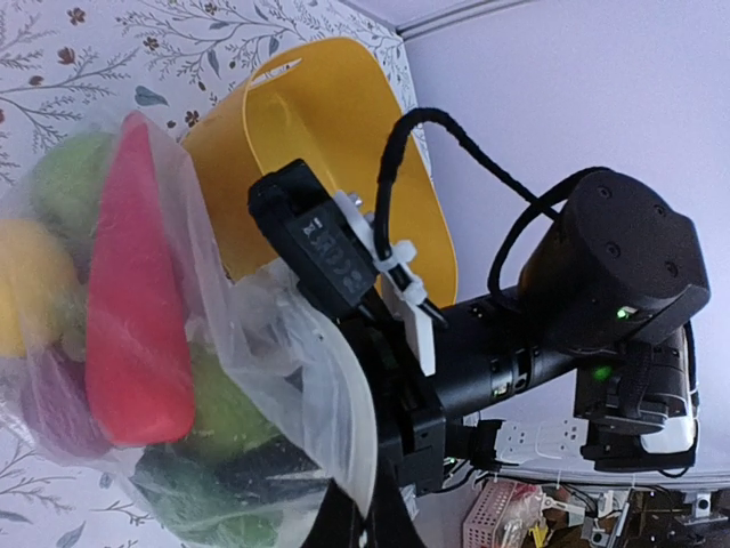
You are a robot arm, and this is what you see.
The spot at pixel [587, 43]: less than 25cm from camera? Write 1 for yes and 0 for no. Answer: 0
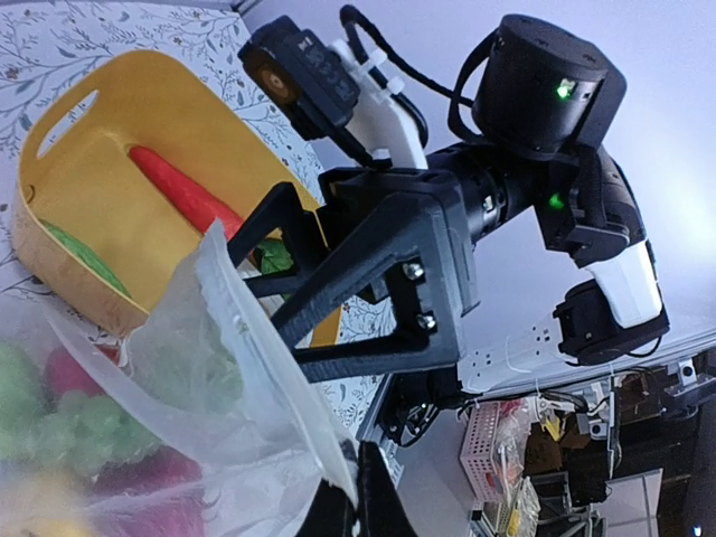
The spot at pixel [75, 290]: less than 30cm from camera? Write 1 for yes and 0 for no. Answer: 1
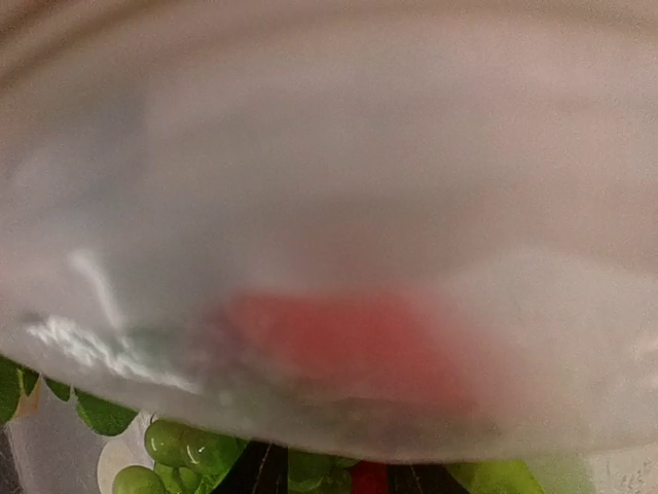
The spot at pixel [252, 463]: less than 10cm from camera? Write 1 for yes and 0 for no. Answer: 1
